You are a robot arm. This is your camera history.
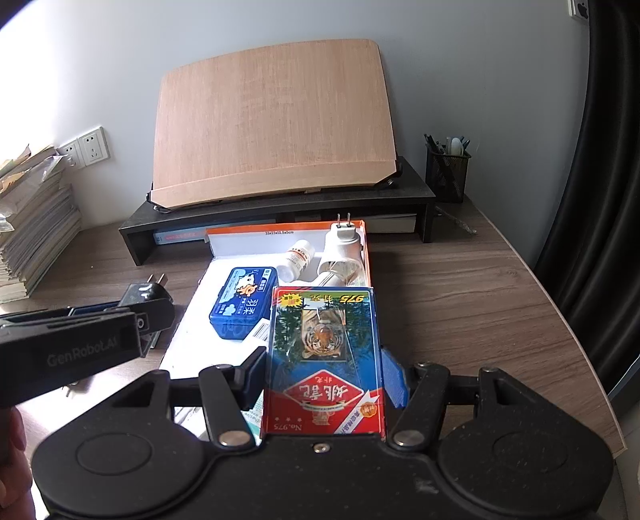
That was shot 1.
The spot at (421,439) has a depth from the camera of 5.5 cm.
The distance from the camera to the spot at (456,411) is 22.1 cm.
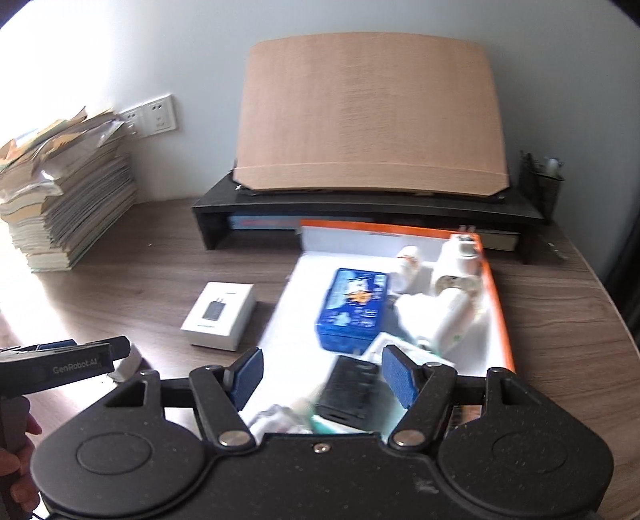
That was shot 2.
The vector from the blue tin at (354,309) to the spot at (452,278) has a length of 11.1 cm.
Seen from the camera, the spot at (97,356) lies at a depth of 16.2 cm.
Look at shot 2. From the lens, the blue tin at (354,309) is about 27.3 cm away.
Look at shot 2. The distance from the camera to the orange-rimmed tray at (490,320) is 24.7 cm.
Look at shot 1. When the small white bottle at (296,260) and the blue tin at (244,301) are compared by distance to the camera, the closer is the blue tin.
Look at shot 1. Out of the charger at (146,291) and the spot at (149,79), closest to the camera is the charger at (146,291).
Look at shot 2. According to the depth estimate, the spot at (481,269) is 28.8 cm from the camera.
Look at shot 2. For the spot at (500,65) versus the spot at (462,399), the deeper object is the spot at (500,65).
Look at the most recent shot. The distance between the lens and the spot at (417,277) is 34.2 cm.
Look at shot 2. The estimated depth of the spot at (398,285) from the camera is 31.5 cm.
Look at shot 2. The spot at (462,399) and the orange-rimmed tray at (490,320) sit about 19.6 cm from each other.
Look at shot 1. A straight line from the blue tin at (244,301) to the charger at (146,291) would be 14.8 cm long.
